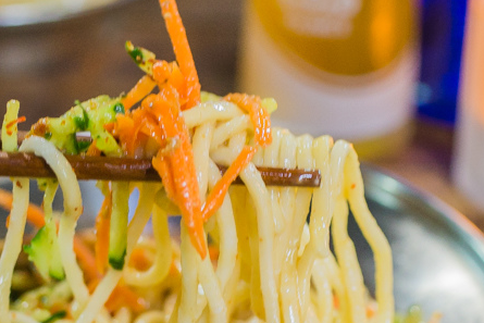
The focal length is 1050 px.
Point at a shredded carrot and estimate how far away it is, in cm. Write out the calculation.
Pixel: (177, 165)
Edge pixels: (162, 89), (203, 257)
Apparent size = sqrt((203 - 162)^2 + (257 - 89)^2) = 173 px
Physical size: about 3.5 cm
Distance = focal length * physical size / apparent size = 1050 * 3.5 / 173 = 21.2 cm
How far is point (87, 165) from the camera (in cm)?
21.3
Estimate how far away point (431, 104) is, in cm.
40.7
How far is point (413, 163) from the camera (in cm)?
38.4
